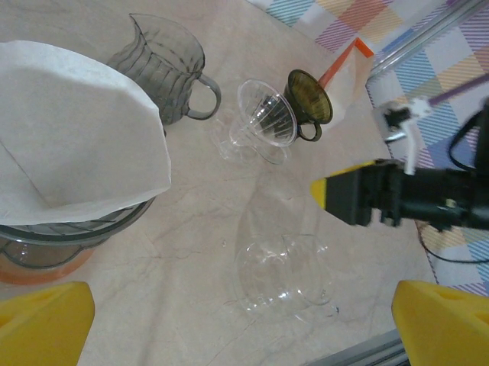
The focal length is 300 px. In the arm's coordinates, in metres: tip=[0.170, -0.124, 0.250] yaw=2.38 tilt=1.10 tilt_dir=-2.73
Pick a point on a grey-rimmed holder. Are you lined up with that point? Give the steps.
Grey-rimmed holder: pixel (84, 227)
Spot straight below the gripper: (76, 332)
Offset right in the image ≈ -0.039 m (measured in the arm's xy plane; from this camera angle, the point appears right of the landing spot)
Offset up in the image ≈ 0.036 m
Image right, in the arm's axes = (cos(yaw), sin(yaw)) = (cos(2.38), sin(2.38)) = (-0.724, 0.690)
Image up, in the arm's axes = (-sin(yaw), cos(yaw)) = (-0.690, -0.724)
Move = offset right × image right + offset up × image up = -0.039 × (-0.724, 0.690) + 0.036 × (-0.690, -0.724) = (0.003, -0.053) m
New position = tip + move = (0.170, -0.124) + (0.003, -0.053) = (0.173, -0.177) m
Distance to move = √(0.003² + (-0.053)²) = 0.053 m
Lined up (within 0.02 m)? 0.053 ≥ 0.02, so no
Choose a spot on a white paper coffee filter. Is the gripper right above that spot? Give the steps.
White paper coffee filter: pixel (76, 130)
Spot straight below the gripper: (76, 332)
Offset right in the image ≈ -0.054 m
Offset up in the image ≈ 0.100 m
Image right, in the arm's axes = (cos(yaw), sin(yaw)) = (cos(2.38), sin(2.38)) = (-0.724, 0.690)
Image up, in the arm's axes = (-sin(yaw), cos(yaw)) = (-0.690, -0.724)
Move = offset right × image right + offset up × image up = -0.054 × (-0.724, 0.690) + 0.100 × (-0.690, -0.724) = (-0.030, -0.110) m
New position = tip + move = (0.170, -0.124) + (-0.030, -0.110) = (0.140, -0.234) m
Distance to move = √((-0.030)² + (-0.110)²) = 0.114 m
Lined up (within 0.02 m)? 0.114 ≥ 0.02, so no
